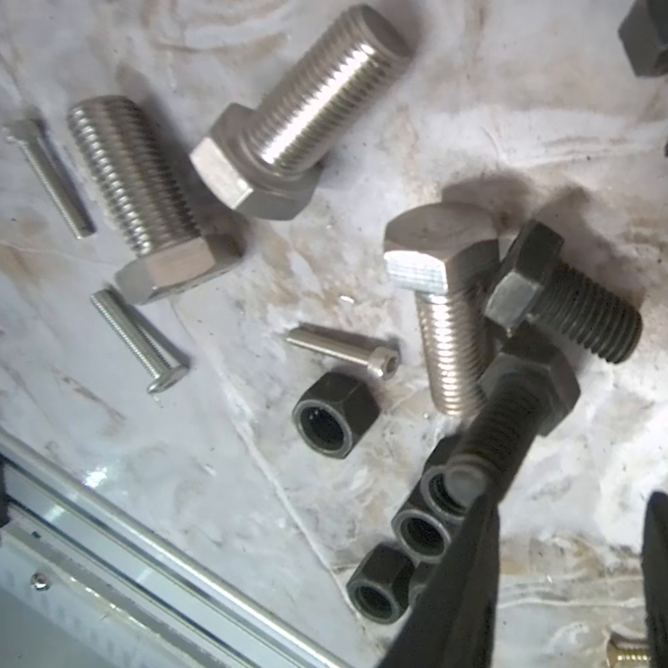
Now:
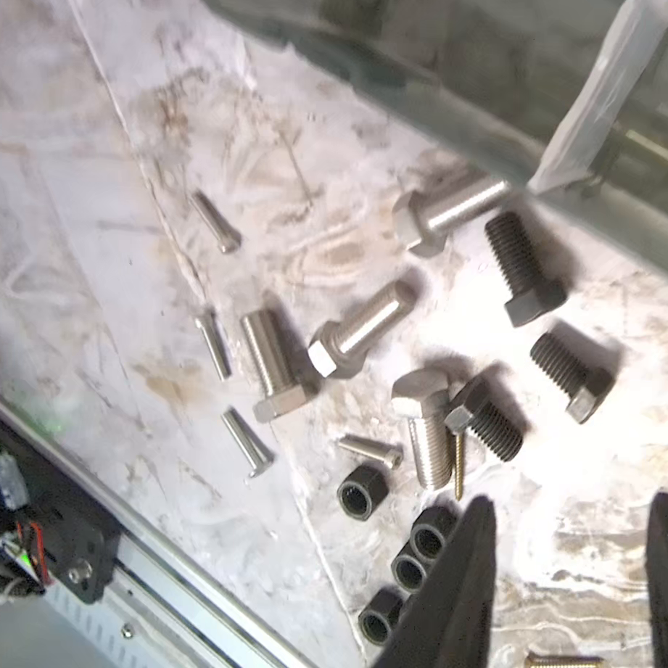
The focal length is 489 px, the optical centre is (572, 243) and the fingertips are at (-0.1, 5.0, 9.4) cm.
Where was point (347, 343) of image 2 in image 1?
[272, 145]
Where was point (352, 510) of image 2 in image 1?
[321, 444]
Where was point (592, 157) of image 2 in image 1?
out of view
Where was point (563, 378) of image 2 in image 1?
out of view
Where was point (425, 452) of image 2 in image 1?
[446, 356]
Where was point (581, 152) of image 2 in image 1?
out of view
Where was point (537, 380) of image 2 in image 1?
out of view
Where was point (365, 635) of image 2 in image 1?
[359, 606]
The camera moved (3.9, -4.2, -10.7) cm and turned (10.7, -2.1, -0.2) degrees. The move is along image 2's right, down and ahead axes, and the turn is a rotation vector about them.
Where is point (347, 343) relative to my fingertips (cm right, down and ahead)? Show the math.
Same point in image 1: (272, 145)
Lens distortion: small, but non-square pixels can throw off triangulation
Estimated depth ≈ 22.0 cm
Right of the camera ≈ -10.1 cm
Down from the camera ≈ 4.2 cm
Offset = (right, down, depth) - fingertips = (-10.1, 4.2, 22.0) - (-0.1, 5.0, 9.4) = (-10.0, -0.8, 12.6) cm
Between the fingers? no
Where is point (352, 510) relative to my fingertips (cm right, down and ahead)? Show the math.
Same point in image 1: (321, 444)
Lens distortion: small, but non-square pixels can throw off triangulation
Estimated depth ≈ 24.5 cm
Right of the camera ≈ -11.0 cm
Down from the camera ≈ 12.6 cm
Offset = (right, down, depth) - fingertips = (-11.0, 12.6, 24.5) - (-0.1, 5.0, 9.4) = (-10.9, 7.6, 15.1) cm
Between the fingers? no
